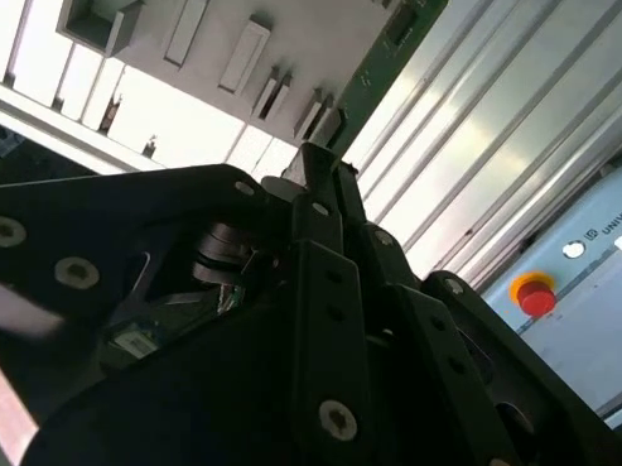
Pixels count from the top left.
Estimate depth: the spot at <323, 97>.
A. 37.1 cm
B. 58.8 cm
A.
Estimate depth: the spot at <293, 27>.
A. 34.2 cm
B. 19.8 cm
A.
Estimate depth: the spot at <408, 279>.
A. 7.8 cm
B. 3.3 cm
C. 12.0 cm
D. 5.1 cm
C.
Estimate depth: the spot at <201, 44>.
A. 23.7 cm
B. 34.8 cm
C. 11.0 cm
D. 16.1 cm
B.
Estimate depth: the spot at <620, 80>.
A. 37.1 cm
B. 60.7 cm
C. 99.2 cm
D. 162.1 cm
A.
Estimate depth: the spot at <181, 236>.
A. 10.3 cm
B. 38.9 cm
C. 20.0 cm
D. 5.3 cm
A.
